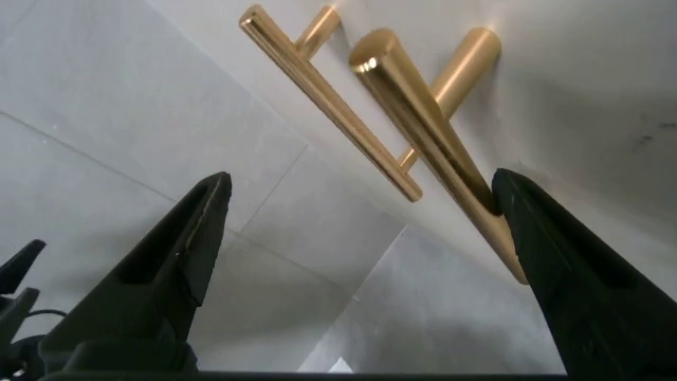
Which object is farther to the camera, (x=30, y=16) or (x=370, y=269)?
(x=370, y=269)

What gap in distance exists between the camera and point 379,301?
0.810m

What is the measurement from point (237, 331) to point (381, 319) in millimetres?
318

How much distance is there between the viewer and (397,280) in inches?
31.70

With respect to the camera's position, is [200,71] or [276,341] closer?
[200,71]

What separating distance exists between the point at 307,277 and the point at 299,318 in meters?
0.112

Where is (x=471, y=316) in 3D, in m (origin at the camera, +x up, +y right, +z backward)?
(-0.252, 0.267, -0.678)

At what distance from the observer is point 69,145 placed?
0.441m

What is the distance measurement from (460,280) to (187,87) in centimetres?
62.4

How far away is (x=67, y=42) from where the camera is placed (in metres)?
0.400

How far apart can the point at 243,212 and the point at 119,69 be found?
0.284 meters

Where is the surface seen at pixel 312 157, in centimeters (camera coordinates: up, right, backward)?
(6.0, -4.4, -63.2)

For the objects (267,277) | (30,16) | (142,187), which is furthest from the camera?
(267,277)

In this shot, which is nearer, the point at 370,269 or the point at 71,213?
the point at 71,213

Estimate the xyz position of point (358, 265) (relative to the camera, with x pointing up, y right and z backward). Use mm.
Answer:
(-178, 51, -816)

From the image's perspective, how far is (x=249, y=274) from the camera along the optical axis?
0.668 m

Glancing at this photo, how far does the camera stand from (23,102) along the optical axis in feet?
1.324

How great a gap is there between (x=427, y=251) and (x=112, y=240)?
2.030 ft

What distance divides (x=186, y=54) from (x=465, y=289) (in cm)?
65.7

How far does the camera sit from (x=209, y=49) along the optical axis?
457 millimetres

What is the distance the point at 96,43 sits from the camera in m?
0.413

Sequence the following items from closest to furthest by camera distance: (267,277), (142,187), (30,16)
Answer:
(30,16) → (142,187) → (267,277)

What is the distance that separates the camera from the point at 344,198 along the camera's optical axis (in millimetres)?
711
